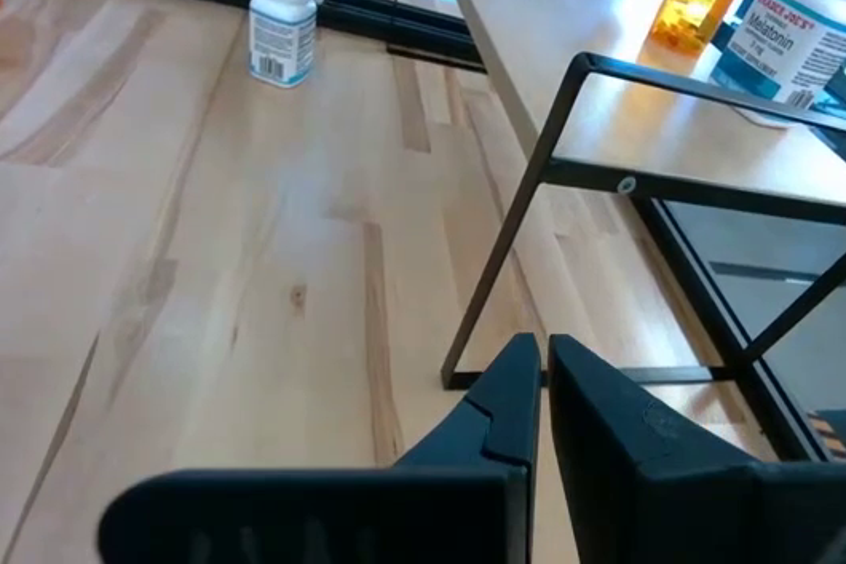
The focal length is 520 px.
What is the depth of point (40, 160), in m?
0.291
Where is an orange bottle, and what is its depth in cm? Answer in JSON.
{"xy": [687, 29], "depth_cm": 32.9}
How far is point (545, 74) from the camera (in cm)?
23.1
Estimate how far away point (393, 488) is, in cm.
3.5
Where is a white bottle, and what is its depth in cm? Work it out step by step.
Location: (275, 51)
Edge pixels: (249, 38), (313, 38)
Apparent span = 313 - 249 = 64 px
True span ≈ 4.7 cm
Depth = focal length × true span / apparent span = 520 × 4.7 / 64 = 38.2 cm
